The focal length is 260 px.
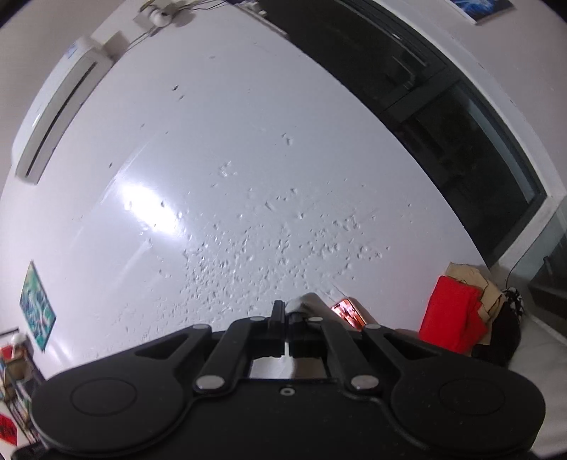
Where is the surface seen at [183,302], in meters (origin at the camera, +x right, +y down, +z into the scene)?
(-0.351, 0.193, 0.812)

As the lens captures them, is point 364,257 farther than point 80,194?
No

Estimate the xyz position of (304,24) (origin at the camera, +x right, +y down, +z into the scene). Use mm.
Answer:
(59, -890, 789)

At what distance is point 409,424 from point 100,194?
1172 millimetres

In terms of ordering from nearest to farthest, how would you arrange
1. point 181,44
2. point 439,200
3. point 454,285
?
point 454,285 < point 439,200 < point 181,44

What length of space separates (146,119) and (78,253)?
66.0 cm

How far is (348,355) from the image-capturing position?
0.07 m

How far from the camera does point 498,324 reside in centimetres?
40.9

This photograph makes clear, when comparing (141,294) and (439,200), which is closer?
(439,200)

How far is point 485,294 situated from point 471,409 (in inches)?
22.11

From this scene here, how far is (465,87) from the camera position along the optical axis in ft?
2.41

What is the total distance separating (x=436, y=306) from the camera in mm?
561

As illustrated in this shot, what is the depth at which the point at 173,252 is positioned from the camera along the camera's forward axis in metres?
0.81

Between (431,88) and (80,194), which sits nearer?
(431,88)

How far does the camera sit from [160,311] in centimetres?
82.8

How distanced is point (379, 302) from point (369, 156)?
1.385 ft

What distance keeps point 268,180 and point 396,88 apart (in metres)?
0.59

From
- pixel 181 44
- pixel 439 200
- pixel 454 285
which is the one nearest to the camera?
pixel 454 285

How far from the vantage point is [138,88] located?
0.82 metres

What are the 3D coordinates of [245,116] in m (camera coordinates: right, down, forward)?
(-0.141, -0.406, 0.758)

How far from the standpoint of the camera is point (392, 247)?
2.304ft

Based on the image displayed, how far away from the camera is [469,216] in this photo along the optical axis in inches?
28.54

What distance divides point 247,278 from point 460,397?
2.460 feet
